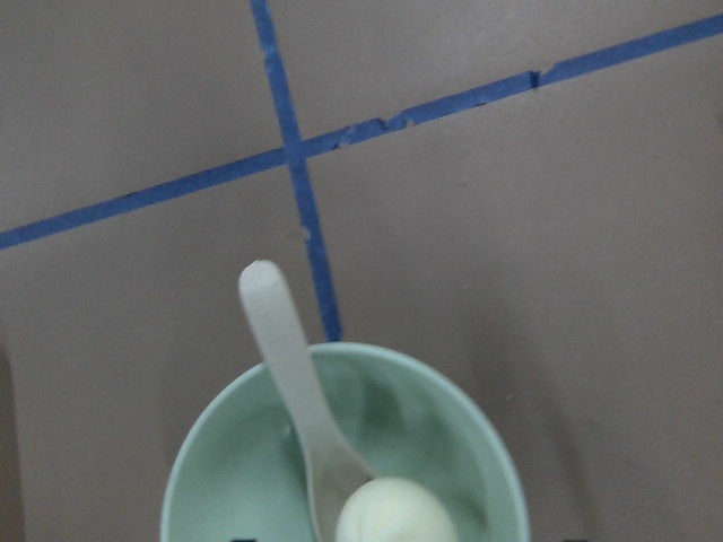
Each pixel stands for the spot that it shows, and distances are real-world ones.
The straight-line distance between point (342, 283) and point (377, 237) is 2.9 centimetres.
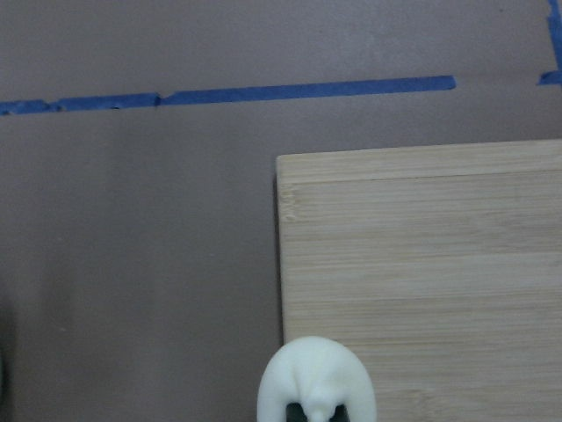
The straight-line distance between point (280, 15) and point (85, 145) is 15.9 centimetres.
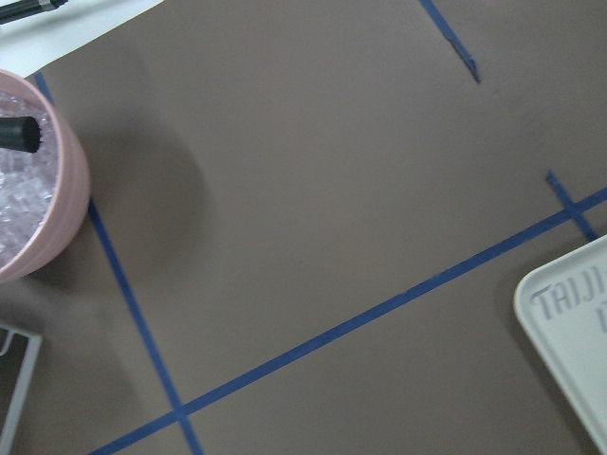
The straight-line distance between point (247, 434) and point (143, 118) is 32.8 centimetres.
